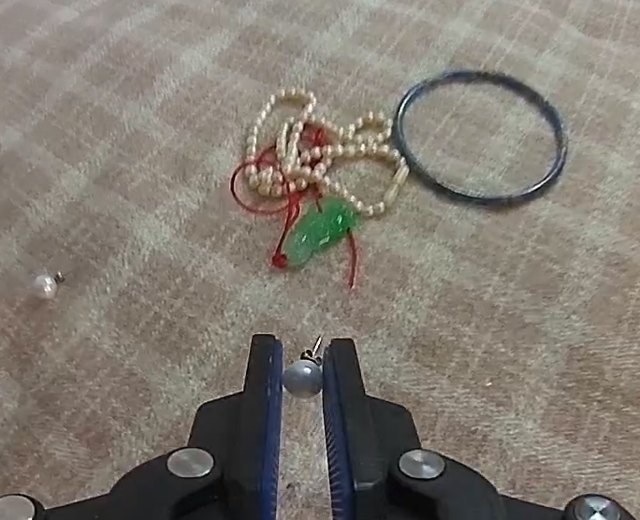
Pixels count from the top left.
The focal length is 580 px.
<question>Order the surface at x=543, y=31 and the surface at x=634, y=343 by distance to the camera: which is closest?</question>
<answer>The surface at x=634, y=343</answer>
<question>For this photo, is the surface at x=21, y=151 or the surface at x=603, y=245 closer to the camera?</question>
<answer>The surface at x=603, y=245</answer>
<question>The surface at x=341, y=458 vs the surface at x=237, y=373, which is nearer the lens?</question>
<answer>The surface at x=341, y=458</answer>
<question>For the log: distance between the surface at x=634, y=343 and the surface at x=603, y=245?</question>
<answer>1.5 inches</answer>
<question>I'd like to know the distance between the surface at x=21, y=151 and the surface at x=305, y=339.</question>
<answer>6.0 inches</answer>
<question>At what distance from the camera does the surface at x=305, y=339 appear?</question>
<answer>7.1 inches</answer>
